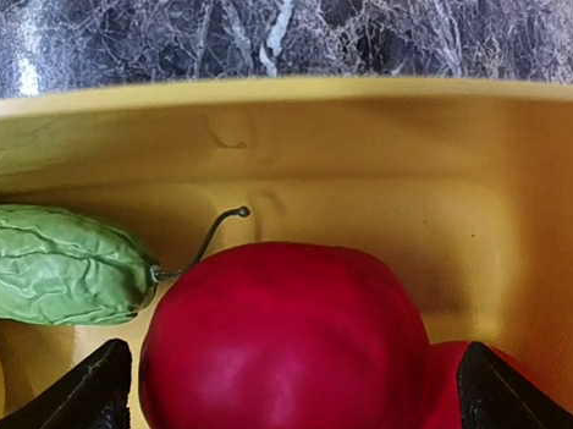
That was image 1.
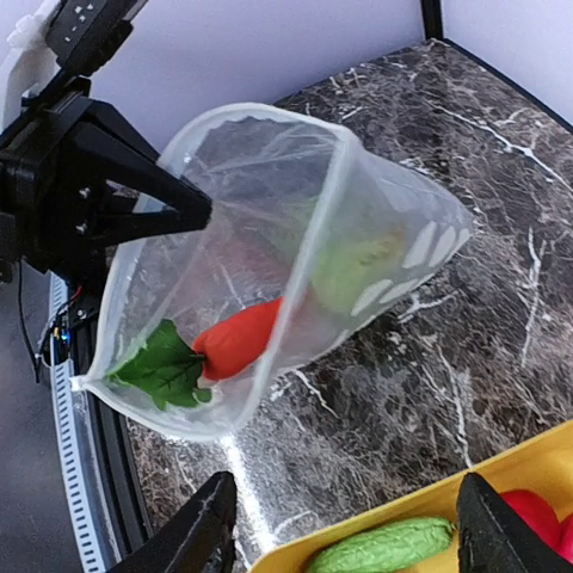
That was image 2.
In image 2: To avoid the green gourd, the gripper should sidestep left.
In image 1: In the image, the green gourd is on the left.
